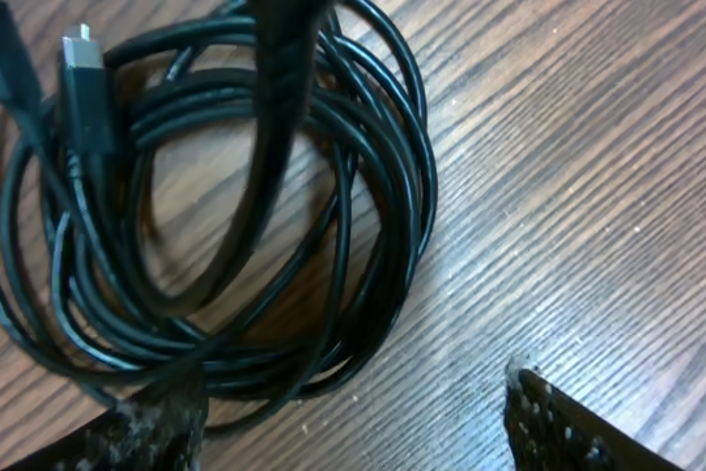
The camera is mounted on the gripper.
Can you work out the 3D position of the silver-tipped plug relative to the camera? Please use x right, y down, z forward and give the numbers in cm.
(-7.3, -4.6, 10.7)
Compute the offset of the coil from the fingertips (where they meet when closed) in the camera frame, x right, y down, z forward, in cm.
(0.5, -5.4, 3.5)
